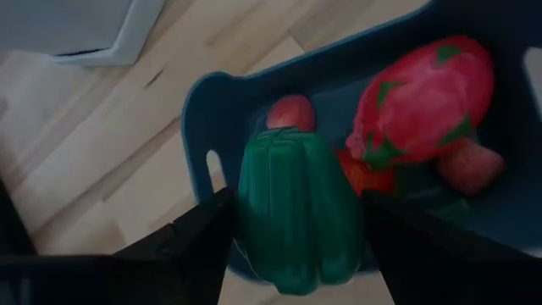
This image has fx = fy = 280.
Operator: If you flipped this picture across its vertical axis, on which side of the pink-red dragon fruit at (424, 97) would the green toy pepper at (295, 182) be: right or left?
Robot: right
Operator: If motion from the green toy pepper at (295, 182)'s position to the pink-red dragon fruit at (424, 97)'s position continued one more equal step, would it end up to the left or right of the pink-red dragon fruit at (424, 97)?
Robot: right
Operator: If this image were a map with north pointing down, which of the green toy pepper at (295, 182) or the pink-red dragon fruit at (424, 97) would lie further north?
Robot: the green toy pepper
